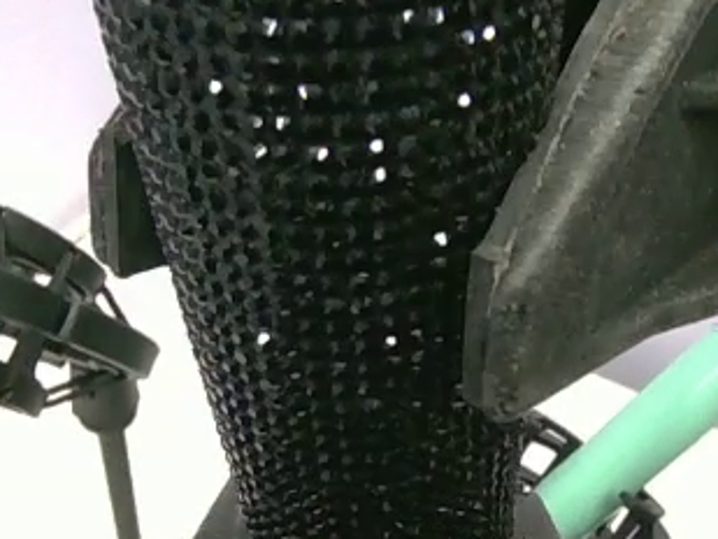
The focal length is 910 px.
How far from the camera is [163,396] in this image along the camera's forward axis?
0.701 m

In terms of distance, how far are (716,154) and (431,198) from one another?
4.3cm

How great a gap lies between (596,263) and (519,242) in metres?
0.011

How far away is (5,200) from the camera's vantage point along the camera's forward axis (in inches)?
29.65

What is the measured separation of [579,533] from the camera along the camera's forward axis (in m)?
0.383

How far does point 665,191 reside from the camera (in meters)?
0.089

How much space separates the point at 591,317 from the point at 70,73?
753 mm

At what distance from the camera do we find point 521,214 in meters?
0.072

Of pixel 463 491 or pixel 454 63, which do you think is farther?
pixel 463 491

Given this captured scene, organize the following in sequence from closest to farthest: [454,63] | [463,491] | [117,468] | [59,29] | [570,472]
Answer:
[454,63]
[463,491]
[117,468]
[570,472]
[59,29]

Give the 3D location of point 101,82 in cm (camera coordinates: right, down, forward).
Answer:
(-21.4, -15.4, 81.1)

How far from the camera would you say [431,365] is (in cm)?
8.3

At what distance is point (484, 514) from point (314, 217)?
4.4cm

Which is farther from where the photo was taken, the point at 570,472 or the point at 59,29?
the point at 59,29

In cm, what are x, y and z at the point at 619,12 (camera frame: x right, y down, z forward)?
(2.2, -2.2, 7.9)

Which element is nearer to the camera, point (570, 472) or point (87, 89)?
point (570, 472)

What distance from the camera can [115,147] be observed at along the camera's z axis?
9.2cm

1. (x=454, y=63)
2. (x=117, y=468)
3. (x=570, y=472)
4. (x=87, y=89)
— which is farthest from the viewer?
(x=87, y=89)

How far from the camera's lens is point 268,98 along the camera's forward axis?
0.228 feet

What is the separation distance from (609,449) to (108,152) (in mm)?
334

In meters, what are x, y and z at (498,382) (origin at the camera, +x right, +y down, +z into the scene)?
(0.011, 0.009, 0.072)

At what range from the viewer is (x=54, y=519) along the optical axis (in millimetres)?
613

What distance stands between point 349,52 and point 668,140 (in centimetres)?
3.5
